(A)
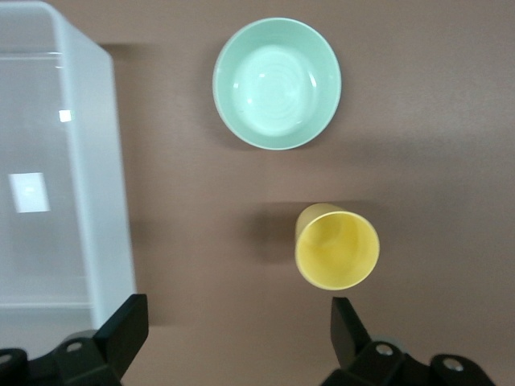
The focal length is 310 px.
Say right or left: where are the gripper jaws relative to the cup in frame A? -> Left.
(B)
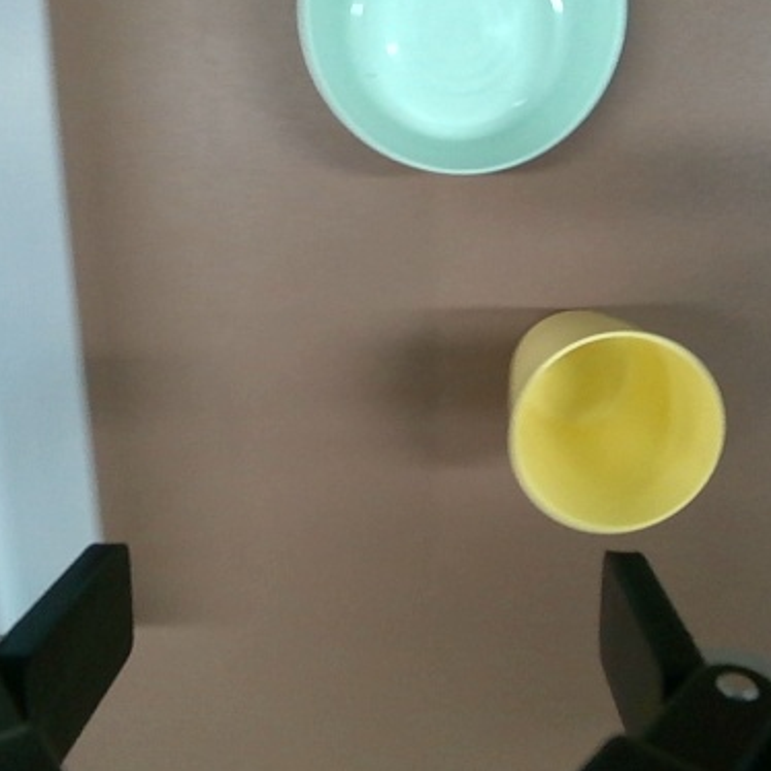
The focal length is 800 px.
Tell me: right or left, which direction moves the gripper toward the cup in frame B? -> Right.
